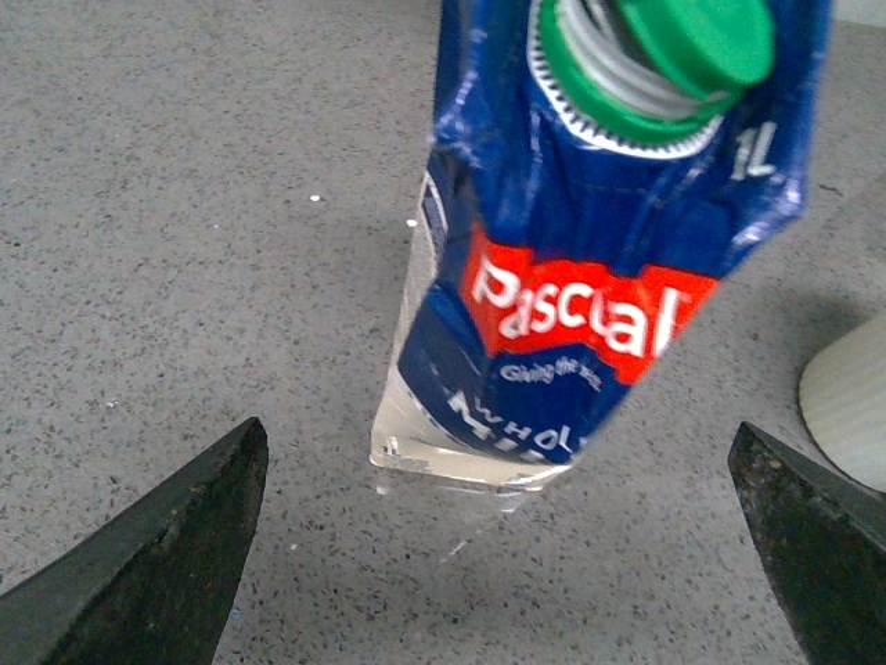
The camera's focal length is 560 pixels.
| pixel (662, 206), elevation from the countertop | 174 mm |
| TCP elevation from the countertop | 133 mm |
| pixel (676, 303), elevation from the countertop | 167 mm |
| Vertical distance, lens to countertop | 230 mm |
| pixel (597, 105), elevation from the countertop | 185 mm |
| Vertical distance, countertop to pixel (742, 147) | 182 mm |
